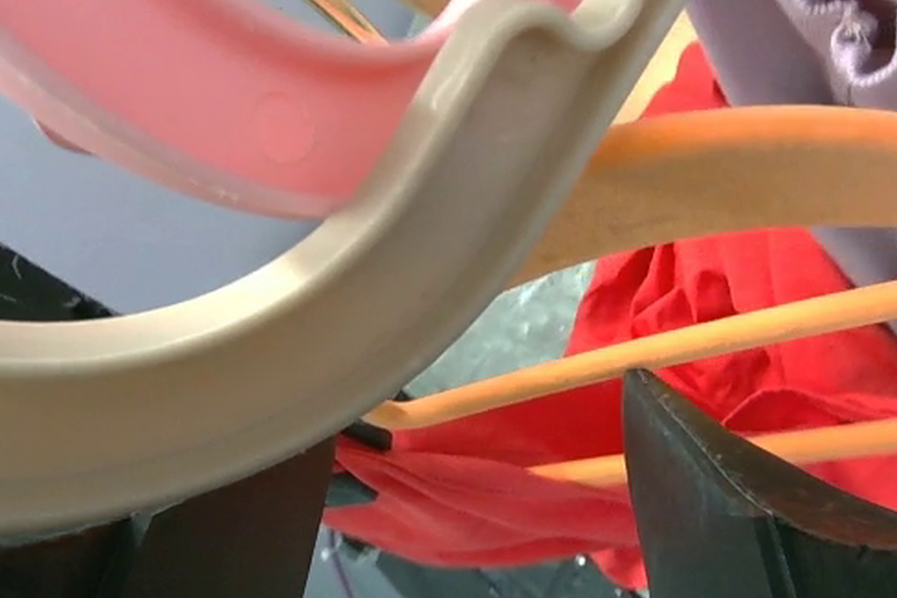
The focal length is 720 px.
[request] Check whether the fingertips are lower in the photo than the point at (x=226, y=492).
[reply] Nope.
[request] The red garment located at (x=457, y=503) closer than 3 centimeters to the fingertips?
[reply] Nope.
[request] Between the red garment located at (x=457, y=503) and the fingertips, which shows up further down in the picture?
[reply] The red garment located at (x=457, y=503).
